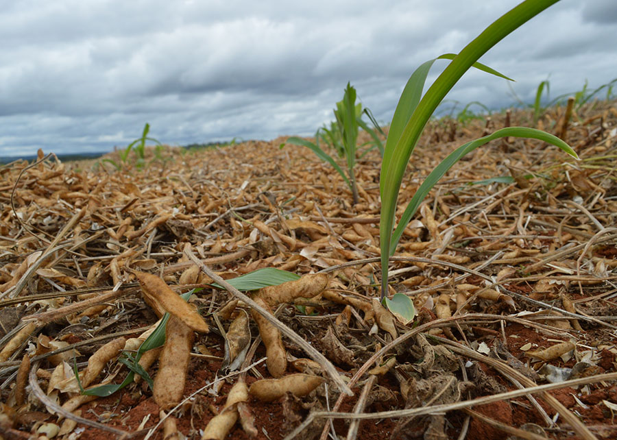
Please tell me the depth of the curved green leaf blade at (457, 157) as seen from the camera. Answer in inches. Format: JSON
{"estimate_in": 10.2}
